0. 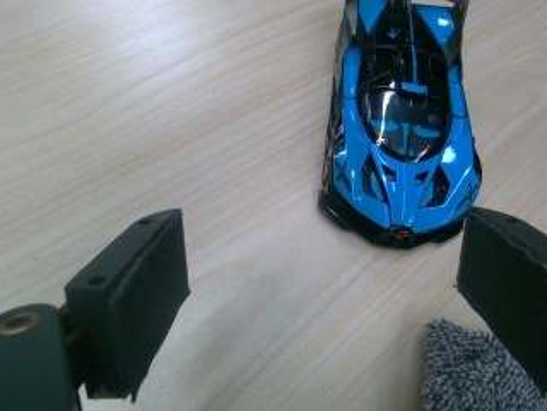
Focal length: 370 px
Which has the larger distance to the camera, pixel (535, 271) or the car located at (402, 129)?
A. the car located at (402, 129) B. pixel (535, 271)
A
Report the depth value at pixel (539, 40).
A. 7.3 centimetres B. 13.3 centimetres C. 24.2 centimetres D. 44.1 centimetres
C
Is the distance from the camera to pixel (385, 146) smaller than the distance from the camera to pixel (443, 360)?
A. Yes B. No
B
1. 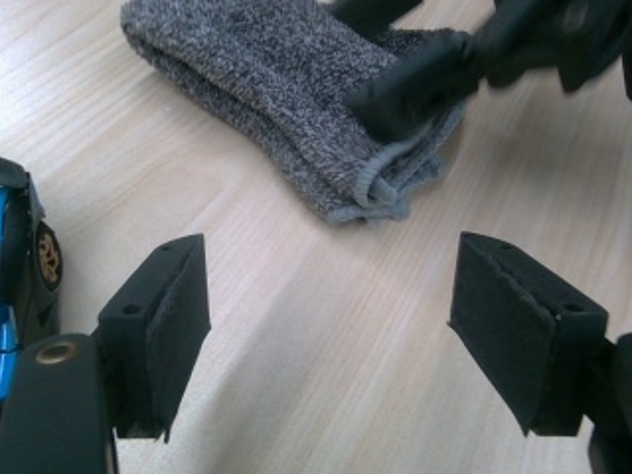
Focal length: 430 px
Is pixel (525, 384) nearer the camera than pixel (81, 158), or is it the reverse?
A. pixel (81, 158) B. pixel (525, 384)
B
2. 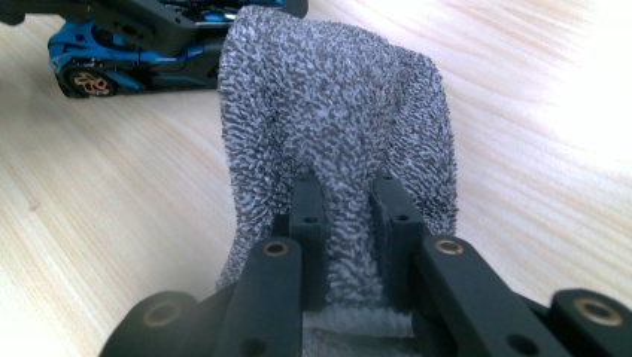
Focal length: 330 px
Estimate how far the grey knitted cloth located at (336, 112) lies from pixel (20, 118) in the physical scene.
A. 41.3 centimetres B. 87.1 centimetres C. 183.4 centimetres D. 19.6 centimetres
D
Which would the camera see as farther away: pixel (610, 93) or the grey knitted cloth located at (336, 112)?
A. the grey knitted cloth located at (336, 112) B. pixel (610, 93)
B
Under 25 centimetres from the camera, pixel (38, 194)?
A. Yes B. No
A
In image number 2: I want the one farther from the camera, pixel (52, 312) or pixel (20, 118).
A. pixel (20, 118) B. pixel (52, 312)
A
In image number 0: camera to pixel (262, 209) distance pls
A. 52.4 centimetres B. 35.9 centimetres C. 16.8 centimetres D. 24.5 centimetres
C
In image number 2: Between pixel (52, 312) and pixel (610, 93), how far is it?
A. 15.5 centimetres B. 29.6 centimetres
B
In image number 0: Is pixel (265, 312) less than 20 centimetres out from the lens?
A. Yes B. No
A
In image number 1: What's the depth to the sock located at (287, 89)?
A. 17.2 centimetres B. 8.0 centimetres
A
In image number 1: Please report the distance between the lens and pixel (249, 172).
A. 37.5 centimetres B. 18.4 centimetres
B
